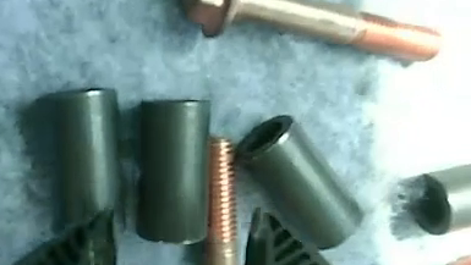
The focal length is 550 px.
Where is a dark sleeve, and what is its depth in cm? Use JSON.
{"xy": [170, 170], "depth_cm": 12.8}
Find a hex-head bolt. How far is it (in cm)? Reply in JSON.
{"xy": [301, 21], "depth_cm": 13.7}
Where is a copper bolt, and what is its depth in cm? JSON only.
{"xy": [220, 247], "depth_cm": 14.1}
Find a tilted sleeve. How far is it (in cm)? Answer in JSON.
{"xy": [299, 180], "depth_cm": 13.7}
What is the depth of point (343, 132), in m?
0.153
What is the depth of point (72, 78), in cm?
13.5
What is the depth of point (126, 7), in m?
0.136
